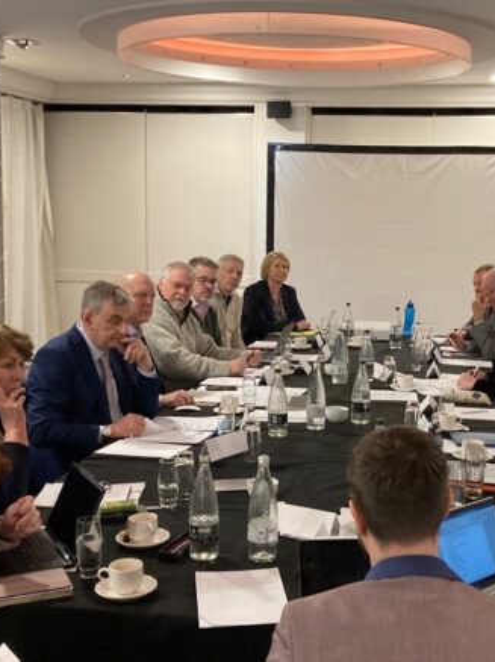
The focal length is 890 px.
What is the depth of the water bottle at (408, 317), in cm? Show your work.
Edges: (411, 299), (407, 339)
Physical span ≈ 33.2 cm
Apparent span = √((411 − 407)² + (339 − 299)²) = 40 px
Distance = focal length × physical span / apparent span = 890 × 33.2 / 40 = 738.7 cm
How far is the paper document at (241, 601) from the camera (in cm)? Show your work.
Edges: (196, 601), (287, 596)
Physical span ≈ 20.4 cm
Apparent span = √((287 − 196)² + (601 − 596)²) = 91 px
Distance = focal length × physical span / apparent span = 890 × 20.4 / 91 = 199.5 cm
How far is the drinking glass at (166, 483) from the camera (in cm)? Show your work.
Edges: (166, 458), (169, 510)
Physical span ≈ 15.1 cm
Apparent span = √((169 − 166)² + (510 − 458)²) = 52 px
Distance = focal length × physical span / apparent span = 890 × 15.1 / 52 = 258.4 cm
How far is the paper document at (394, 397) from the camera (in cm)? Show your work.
Edges: (370, 395), (418, 397)
Physical span ≈ 23.5 cm
Apparent span = √((418 − 370)² + (397 − 395)²) = 48 px
Distance = focal length × physical span / apparent span = 890 × 23.5 / 48 = 435.7 cm
